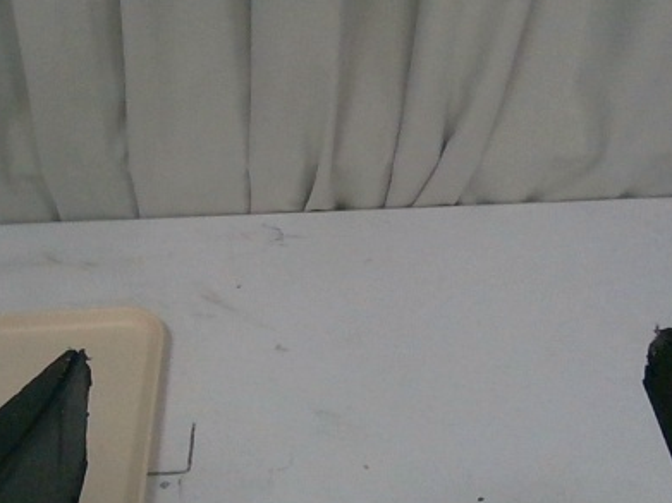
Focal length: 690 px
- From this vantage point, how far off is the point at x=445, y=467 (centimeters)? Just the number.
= 40.5
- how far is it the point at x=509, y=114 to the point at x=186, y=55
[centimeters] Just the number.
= 26.8
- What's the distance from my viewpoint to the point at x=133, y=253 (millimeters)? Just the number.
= 563
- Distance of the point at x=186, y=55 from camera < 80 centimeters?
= yes
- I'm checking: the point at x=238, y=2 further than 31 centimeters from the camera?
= yes
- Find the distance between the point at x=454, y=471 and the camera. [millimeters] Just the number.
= 404
